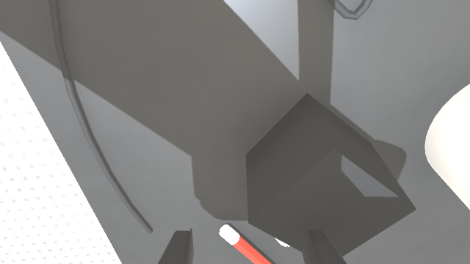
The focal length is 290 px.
From the camera, how far is the block?
A. 22 centimeters
B. 13 centimeters
C. 8 centimeters
D. 5 centimeters
B.
Check whether the block lies right of the TCP.
A. Yes
B. No
A.
Quick sanity check: is the spot at (241, 169) closer than 5 centimeters to the end effector tips?
A. No
B. Yes
A.
Report the horizontal and vertical correction that brings the gripper in line with the spot at (253, 256).
A. right by 1 centimeter; up by 9 centimeters
B. right by 1 centimeter; down by 9 centimeters
B.
Is the spot at (250, 232) within a radius of 4 centimeters around the gripper fingertips?
A. No
B. Yes
A.
Give me the depth of the spot at (253, 256).
A. 12 centimeters
B. 24 centimeters
B.
